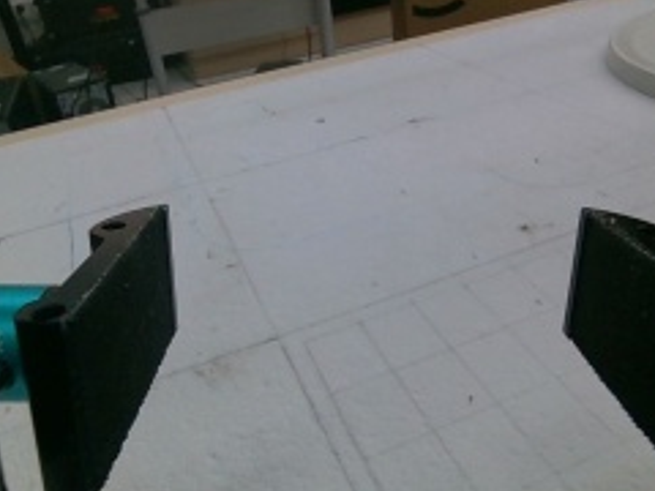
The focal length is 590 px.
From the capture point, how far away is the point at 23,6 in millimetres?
2619

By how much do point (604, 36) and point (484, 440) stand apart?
14.17 inches

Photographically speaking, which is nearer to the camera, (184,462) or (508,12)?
(184,462)

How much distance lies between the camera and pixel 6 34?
2446 millimetres

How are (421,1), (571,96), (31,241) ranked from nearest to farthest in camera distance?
(31,241) → (571,96) → (421,1)

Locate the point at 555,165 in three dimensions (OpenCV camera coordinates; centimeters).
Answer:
(10.4, -3.7, 27.0)

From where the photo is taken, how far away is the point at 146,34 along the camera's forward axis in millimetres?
1796

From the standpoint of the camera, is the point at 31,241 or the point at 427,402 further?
the point at 31,241

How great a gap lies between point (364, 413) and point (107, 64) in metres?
2.615

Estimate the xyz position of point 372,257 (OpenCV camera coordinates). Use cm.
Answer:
(1.7, 0.4, 22.7)

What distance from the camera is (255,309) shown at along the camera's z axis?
0.688 ft

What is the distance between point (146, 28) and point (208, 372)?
71.90 inches

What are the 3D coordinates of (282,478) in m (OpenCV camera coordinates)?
(-0.011, 0.059, 0.153)

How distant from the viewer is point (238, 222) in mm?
260

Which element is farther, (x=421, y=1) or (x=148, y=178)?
(x=421, y=1)

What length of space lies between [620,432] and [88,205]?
0.246 m

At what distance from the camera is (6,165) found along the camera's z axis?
34.7 centimetres

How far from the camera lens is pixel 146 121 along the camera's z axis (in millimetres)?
381

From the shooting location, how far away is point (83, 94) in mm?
1583

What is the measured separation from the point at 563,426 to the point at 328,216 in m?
0.131

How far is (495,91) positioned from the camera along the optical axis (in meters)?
0.353

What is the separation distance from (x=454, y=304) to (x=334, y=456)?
0.069 metres

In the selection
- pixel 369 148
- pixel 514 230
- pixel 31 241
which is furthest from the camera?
pixel 369 148
